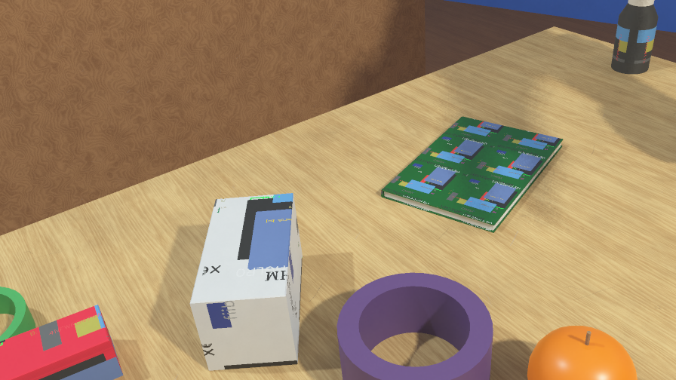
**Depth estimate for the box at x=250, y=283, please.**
46.1 cm

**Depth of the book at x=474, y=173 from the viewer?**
66.8 cm

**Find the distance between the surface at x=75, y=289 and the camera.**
58.1 cm

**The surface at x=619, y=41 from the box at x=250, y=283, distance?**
62.7 cm

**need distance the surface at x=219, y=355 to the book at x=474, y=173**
32.7 cm

